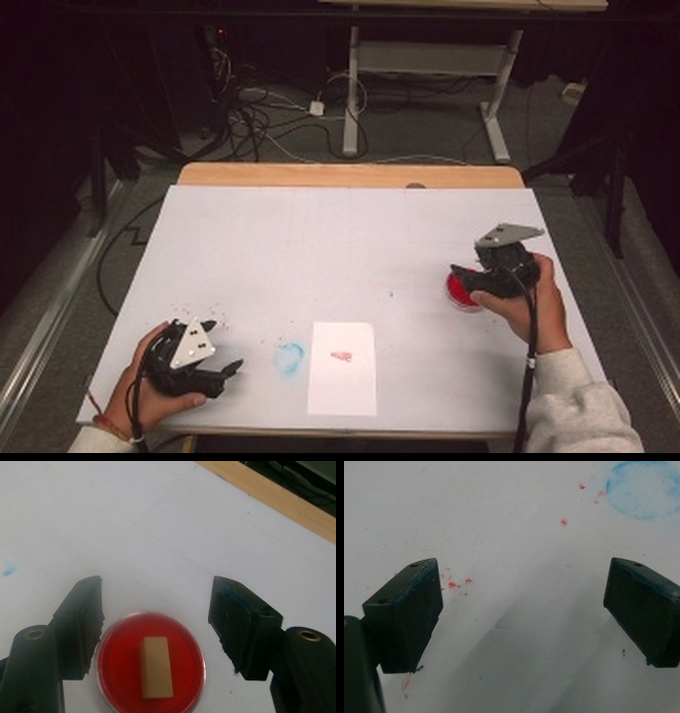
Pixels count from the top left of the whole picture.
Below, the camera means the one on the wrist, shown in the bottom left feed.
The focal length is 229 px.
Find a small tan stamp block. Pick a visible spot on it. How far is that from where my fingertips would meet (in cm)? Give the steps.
Where the fingertips would meet: pixel (156, 600), depth ≈ 11.2 cm
Small tan stamp block: pixel (157, 667), depth ≈ 13.5 cm
Ahead = object depth - fingertip depth = 13.5 - 11.2 = 2.3 cm
Right of the fingertips ≈ 0.2 cm
Down from the fingertips ≈ 4.1 cm
Distance = √(ahead² + right² + down²) = √(2.3² + 0.2² + 4.1²) = 4.7 cm
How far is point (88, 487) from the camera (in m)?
0.250
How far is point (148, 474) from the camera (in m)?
0.280
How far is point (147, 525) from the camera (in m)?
0.240
